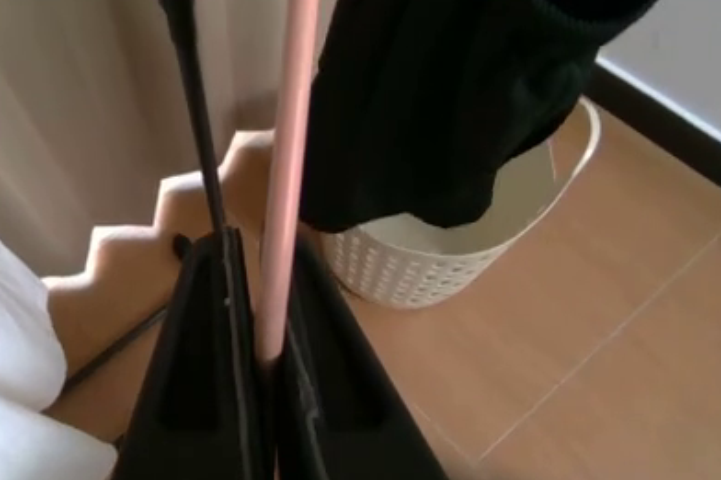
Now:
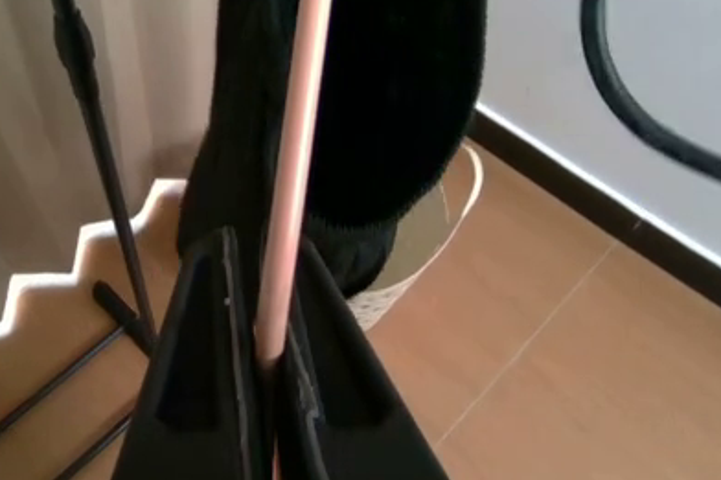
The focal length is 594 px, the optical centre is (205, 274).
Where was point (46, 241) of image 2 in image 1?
[126, 194]
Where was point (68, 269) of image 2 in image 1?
[149, 221]
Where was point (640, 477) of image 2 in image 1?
out of view
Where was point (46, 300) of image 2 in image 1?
[127, 252]
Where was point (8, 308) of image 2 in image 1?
[90, 259]
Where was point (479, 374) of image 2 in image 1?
[574, 347]
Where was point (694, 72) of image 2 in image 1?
out of view
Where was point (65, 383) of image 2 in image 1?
[143, 335]
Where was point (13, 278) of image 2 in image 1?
[95, 230]
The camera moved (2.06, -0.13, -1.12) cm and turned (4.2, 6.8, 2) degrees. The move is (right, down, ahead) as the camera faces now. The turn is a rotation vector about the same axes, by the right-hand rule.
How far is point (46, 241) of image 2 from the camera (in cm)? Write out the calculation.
Match in image 1: (126, 194)
Lens distortion: small
Corrected for the turn = (126, 194) rotated by (-4.2, -6.8, -2) degrees = (52, 241)
Disparity in x = 52 - 46 = 6 px, too small to triangulate
Depth ≈ 120.8 cm
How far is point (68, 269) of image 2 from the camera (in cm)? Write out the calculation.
Match in image 1: (149, 221)
Lens distortion: small
Corrected for the turn = (149, 221) rotated by (-4.2, -6.8, -2) degrees = (76, 267)
Disparity in x = 76 - 68 = 8 px, too small to triangulate
Depth ≈ 132.5 cm
